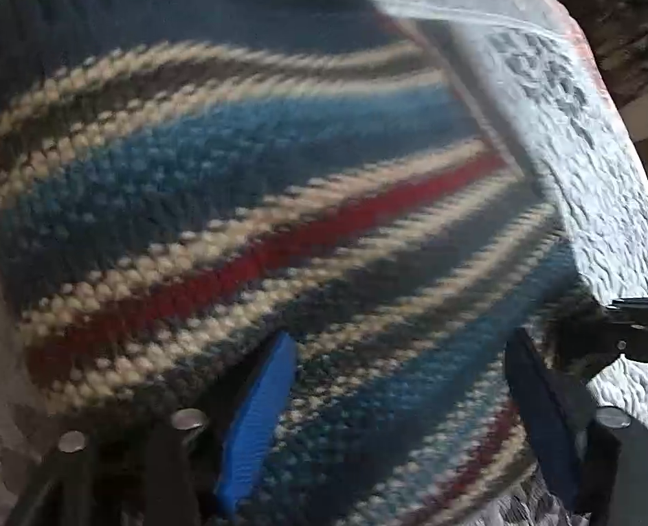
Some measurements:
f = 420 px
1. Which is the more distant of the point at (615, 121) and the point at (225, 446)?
point at (615, 121)
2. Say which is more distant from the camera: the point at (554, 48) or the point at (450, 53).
point at (554, 48)
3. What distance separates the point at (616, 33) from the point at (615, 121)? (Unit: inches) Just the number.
70.4
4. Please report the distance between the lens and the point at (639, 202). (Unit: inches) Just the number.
16.7
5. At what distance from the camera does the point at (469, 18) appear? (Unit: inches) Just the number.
12.3
